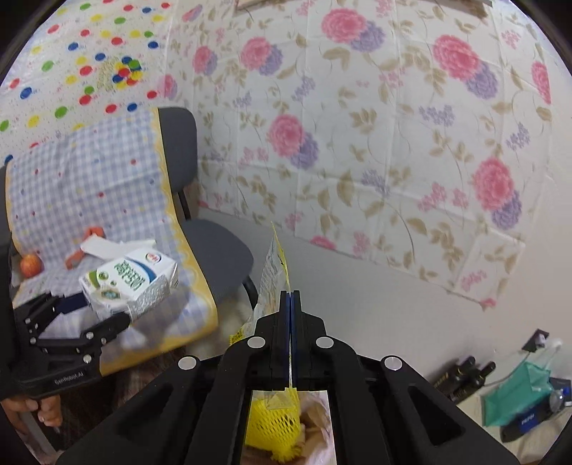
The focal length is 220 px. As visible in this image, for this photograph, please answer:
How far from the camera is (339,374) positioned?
60 millimetres

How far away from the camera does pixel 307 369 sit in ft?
0.224

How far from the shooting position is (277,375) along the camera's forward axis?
0.065m

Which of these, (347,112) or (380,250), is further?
(380,250)

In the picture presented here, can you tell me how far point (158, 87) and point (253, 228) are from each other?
747 millimetres

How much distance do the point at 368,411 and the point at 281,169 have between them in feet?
1.851

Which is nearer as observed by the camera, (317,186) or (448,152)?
(448,152)

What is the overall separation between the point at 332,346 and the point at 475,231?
47.5 cm

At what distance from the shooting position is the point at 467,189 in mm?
328

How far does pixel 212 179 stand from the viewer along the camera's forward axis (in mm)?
712

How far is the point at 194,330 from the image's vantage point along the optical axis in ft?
1.048

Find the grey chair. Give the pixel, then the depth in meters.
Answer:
[218, 258], 0.411 meters

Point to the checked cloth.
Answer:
(82, 193)

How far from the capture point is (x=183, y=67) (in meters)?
0.569

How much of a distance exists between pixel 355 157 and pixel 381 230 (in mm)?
175

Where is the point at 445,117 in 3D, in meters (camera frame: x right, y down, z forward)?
(0.307, -0.247, 0.294)

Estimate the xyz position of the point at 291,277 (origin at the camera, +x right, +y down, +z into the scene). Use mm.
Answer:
(9, 106, 696)

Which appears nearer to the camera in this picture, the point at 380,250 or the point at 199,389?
the point at 199,389

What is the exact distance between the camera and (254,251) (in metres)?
0.742
